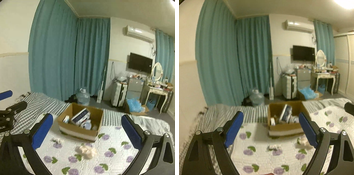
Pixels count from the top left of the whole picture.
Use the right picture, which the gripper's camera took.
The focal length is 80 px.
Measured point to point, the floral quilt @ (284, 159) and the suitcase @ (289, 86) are 1.73 metres apart.
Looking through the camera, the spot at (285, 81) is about 1.95 metres away.
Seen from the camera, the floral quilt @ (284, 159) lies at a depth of 0.26 metres.
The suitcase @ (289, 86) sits 1.90 metres from the camera.
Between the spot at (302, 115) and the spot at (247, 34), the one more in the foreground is the spot at (302, 115).
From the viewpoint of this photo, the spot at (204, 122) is 0.44 metres away.
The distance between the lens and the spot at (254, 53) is 2.07 metres.
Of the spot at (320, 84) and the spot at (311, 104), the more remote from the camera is the spot at (320, 84).
